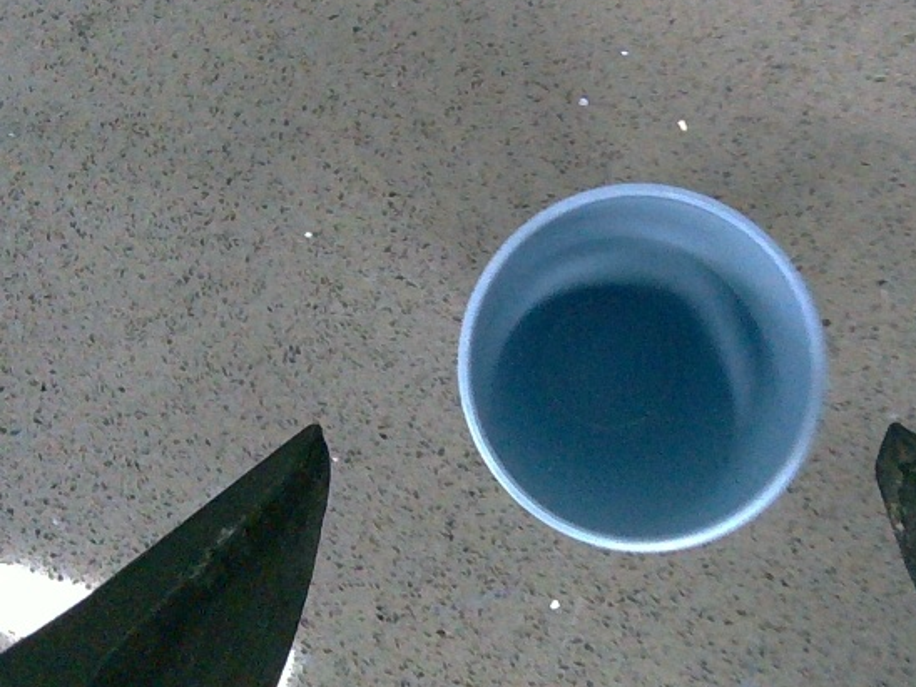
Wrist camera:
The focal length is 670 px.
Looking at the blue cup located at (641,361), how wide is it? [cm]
7.8 centimetres
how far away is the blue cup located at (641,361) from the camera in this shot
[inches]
9.6 inches
